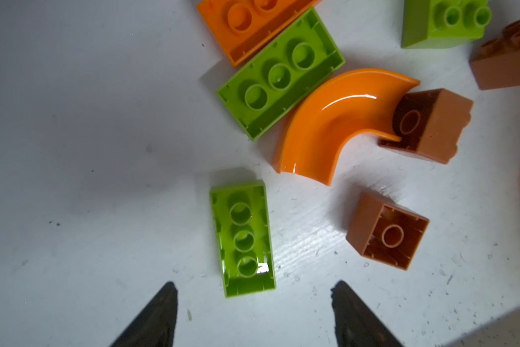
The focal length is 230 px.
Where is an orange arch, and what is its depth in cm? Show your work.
Location: (350, 107)
Opposite edges: (275, 167), (412, 78)
Apparent size = √((412 - 275)² + (167 - 78)²) = 163 px
True size ≈ 8.5 cm
Depth = focal length × true size / apparent size = 230 × 8.5 / 163 = 12.0 cm
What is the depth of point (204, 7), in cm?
11.3
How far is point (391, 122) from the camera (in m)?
0.134
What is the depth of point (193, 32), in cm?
12.4
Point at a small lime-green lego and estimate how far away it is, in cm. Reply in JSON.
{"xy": [447, 12], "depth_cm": 11.4}
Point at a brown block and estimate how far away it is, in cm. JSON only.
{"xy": [432, 117], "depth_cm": 11.1}
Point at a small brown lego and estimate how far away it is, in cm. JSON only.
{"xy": [385, 233], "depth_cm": 13.8}
